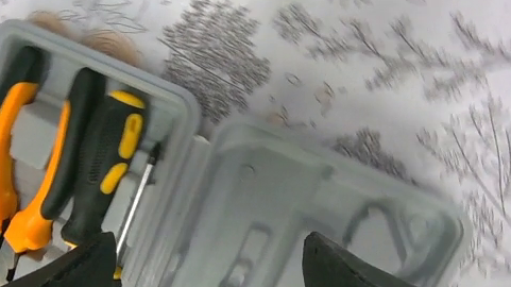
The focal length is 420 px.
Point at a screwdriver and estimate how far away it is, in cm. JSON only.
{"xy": [115, 128], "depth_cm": 20.0}
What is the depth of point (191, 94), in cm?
20.0
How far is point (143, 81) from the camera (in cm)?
20.3
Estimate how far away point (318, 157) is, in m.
0.20
